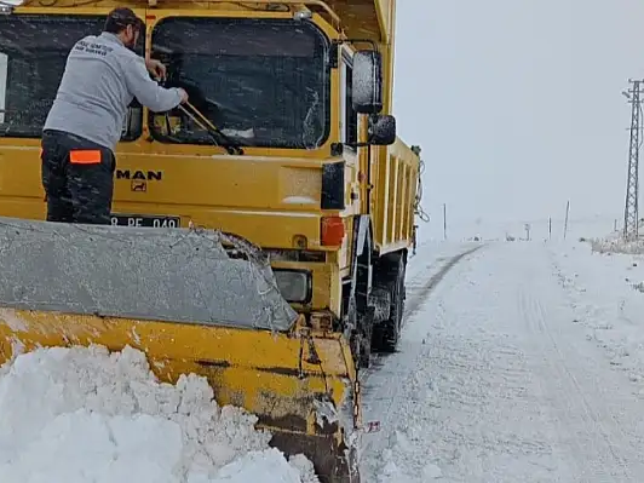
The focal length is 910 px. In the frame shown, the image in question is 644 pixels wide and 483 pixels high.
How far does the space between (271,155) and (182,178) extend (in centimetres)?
55

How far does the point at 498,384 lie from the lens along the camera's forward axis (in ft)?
25.3

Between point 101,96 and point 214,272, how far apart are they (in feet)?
5.32

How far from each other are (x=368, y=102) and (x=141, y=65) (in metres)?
1.34

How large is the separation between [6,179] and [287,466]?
2.73 m

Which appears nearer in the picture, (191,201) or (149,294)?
(149,294)

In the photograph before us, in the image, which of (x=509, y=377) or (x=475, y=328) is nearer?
(x=509, y=377)

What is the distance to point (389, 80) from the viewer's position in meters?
7.72

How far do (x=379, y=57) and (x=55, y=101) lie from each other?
189cm

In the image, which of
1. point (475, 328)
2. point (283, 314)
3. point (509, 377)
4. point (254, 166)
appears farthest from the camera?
point (475, 328)

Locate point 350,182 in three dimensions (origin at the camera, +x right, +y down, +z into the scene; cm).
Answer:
(18, -37, 570)

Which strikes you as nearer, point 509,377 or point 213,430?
point 213,430

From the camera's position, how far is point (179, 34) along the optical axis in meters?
5.48

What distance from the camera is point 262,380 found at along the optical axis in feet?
13.3

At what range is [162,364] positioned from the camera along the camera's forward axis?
4102mm

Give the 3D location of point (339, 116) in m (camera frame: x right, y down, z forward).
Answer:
(0.10, -0.75, 5.44)

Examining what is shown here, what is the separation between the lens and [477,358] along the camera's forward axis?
8791 millimetres

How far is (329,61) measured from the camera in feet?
17.7

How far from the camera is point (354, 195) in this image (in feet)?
19.3

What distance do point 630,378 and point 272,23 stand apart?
183 inches

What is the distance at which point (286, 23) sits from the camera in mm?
5402

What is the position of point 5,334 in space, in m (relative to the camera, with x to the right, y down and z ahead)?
(-1.48, 0.44, 4.17)

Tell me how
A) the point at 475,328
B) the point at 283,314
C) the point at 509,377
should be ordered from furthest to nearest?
the point at 475,328
the point at 509,377
the point at 283,314
